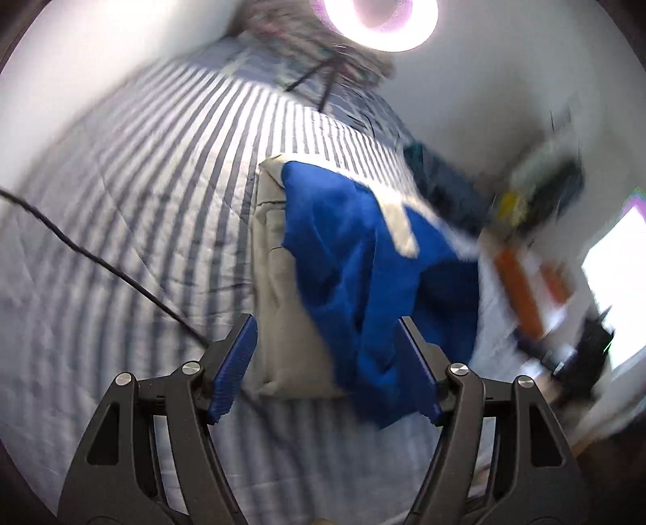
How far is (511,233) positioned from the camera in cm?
232.3

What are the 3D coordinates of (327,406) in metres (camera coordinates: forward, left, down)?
(0.189, -0.003, 0.132)

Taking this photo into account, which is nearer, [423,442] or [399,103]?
[423,442]

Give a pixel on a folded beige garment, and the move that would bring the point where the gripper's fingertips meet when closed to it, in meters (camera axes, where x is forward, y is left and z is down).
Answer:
(278,322), offset (0.055, 0.035, 0.017)

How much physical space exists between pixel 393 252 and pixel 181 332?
8.17 inches

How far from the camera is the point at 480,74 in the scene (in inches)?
47.18

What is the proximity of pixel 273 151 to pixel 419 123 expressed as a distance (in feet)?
5.652

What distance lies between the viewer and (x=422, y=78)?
1300 millimetres

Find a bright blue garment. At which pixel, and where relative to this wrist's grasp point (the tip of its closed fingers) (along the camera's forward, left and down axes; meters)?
(355,259), offset (0.084, -0.028, -0.031)

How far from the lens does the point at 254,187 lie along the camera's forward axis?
0.277m

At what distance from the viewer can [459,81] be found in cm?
127.9

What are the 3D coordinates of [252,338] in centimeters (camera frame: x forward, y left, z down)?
(9.9, 3.0, 3.6)

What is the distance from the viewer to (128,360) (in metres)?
0.121

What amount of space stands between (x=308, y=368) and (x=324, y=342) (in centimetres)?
2.4

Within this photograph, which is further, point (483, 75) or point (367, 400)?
point (483, 75)

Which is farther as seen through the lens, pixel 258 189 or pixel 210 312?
pixel 258 189

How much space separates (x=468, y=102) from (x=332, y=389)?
210.5 cm

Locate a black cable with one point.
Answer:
[101, 261]

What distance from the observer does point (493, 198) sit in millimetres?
1936

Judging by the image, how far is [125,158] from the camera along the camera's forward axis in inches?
7.58
